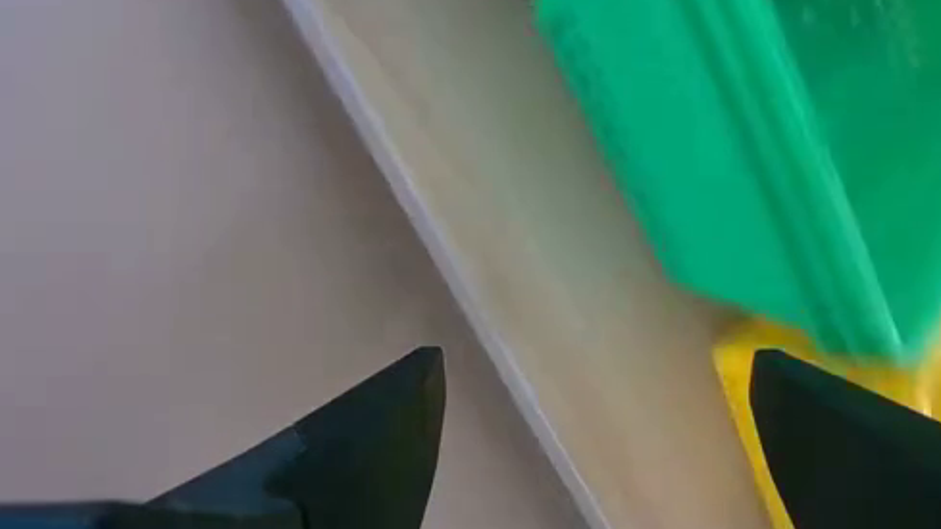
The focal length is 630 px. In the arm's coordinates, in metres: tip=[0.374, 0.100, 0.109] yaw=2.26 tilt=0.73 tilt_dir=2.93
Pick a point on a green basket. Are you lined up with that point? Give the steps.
Green basket: pixel (836, 68)
Spot straight below the gripper: (393, 349)
Error right in the picture ~ 0.131 m
Error up in the picture ~ 0.094 m
Picture right, in the arm's axes = (cos(yaw), sin(yaw)) = (cos(2.26), sin(2.26)) = (-0.636, 0.772)
Picture up, in the arm's axes = (-sin(yaw), cos(yaw)) = (-0.772, -0.636)
Move = error right * picture right + error up * picture up = 0.131 * (-0.636, 0.772) + 0.094 * (-0.772, -0.636) = (-0.156, 0.041) m
Target = tip + move = (0.374, 0.100) + (-0.156, 0.041) = (0.218, 0.141) m
Distance to move = sqrt((-0.156)**2 + 0.041**2) = 0.161 m
Lined up (within 0.02 m)? 0.161 >= 0.02, so no
